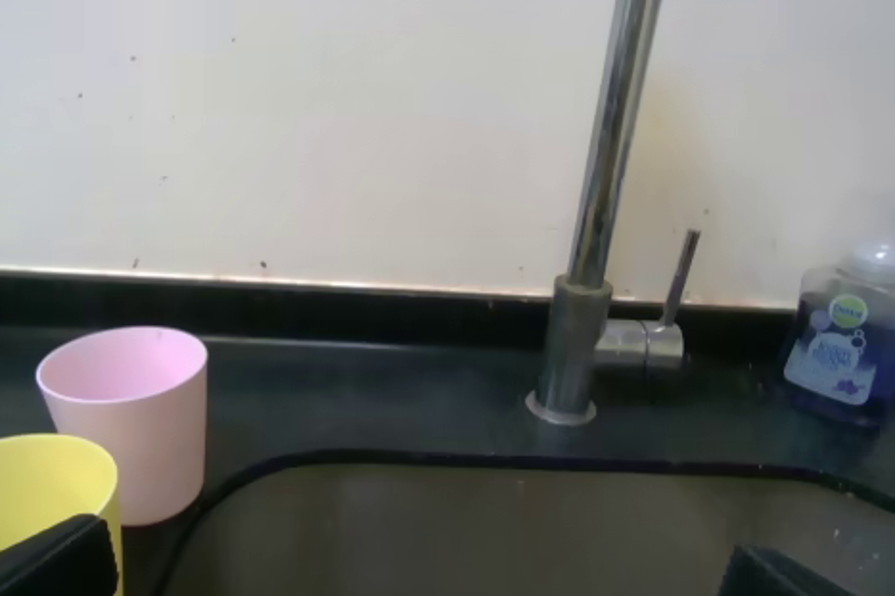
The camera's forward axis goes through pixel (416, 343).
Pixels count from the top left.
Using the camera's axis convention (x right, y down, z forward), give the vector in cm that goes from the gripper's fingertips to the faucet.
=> (11.4, -3.7, 30.9)
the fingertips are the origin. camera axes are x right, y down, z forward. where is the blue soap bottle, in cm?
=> (30.3, -5.4, 32.3)
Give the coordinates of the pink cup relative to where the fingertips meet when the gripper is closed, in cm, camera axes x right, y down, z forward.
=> (-15.8, -1.7, 24.0)
